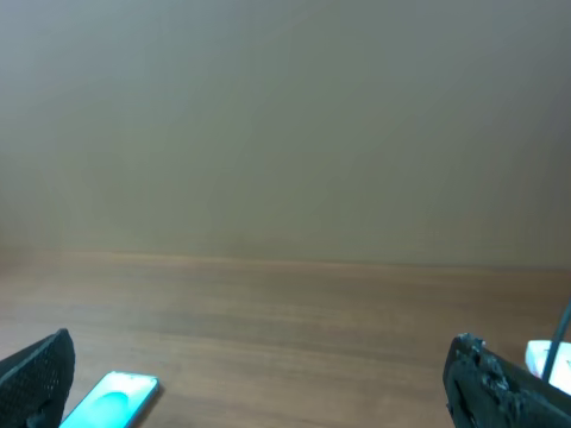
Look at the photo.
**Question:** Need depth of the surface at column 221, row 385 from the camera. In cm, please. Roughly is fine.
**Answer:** About 41 cm.

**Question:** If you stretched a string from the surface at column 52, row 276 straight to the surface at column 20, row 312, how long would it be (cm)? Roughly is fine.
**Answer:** About 12 cm.

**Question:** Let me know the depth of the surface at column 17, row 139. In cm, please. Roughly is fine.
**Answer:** About 74 cm.

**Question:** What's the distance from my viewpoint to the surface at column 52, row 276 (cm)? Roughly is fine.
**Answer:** About 69 cm.

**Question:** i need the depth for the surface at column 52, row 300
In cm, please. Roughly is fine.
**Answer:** About 60 cm.

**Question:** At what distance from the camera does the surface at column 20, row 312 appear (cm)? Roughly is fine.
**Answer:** About 57 cm.

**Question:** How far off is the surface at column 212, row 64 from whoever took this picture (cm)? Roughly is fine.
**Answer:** About 61 cm.

